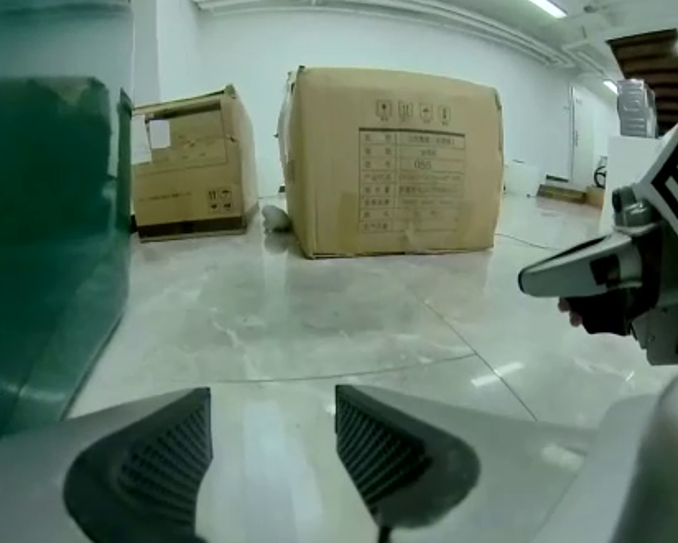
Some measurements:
Of the smaller brown cardboard box at pixel (190, 163) and the point at (290, 46), nearest the camera position is the smaller brown cardboard box at pixel (190, 163).
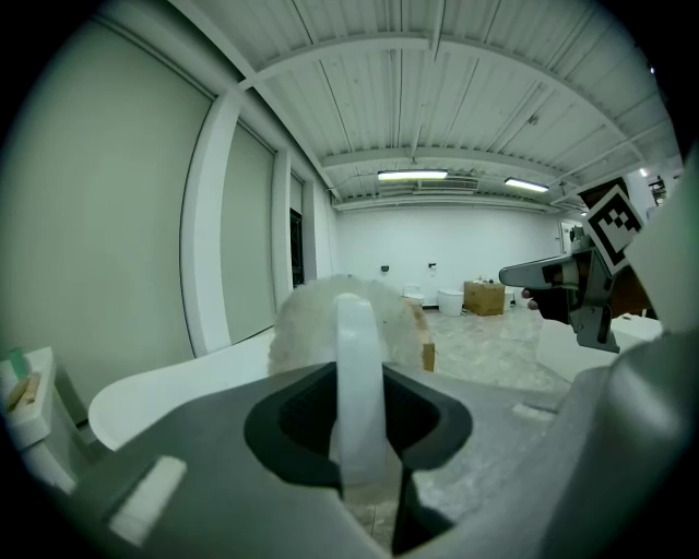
Of the point at (244, 344) and the point at (350, 137), nearest the camera position is the point at (244, 344).
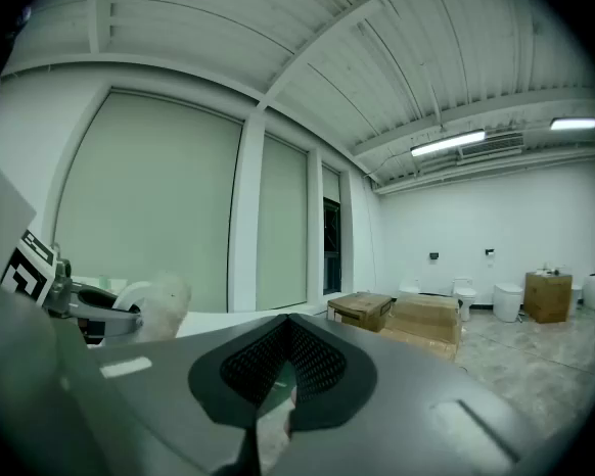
Of the bathtub at pixel (226, 318) and the point at (406, 167), nearest the camera position is the bathtub at pixel (226, 318).
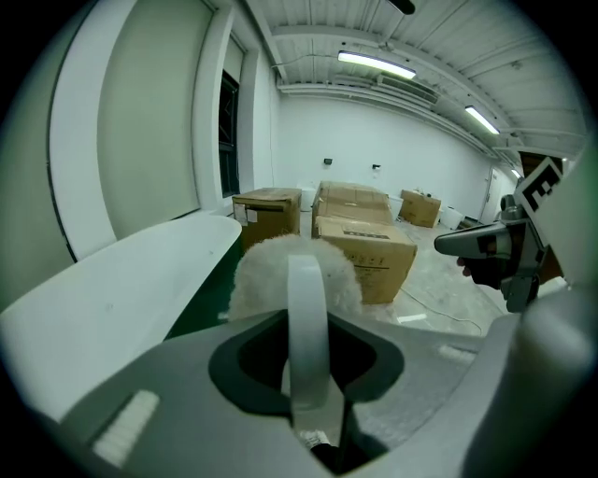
Of the point at (267, 195) and the point at (335, 137), nearest the camera position is the point at (267, 195).
